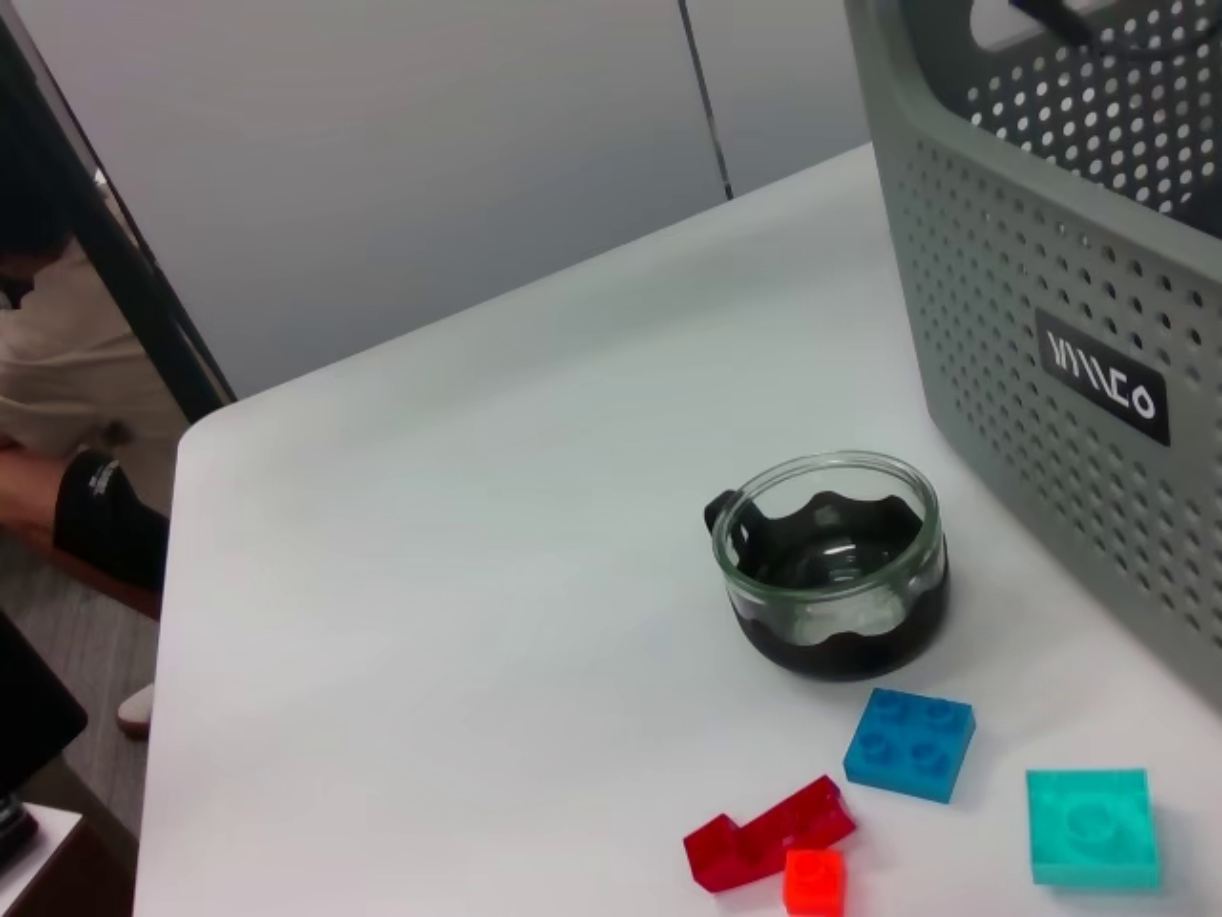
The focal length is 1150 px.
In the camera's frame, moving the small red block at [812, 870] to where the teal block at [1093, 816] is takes 7.3cm to the right, 2.0cm up and 1.4cm back.
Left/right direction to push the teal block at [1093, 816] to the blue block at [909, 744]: left.
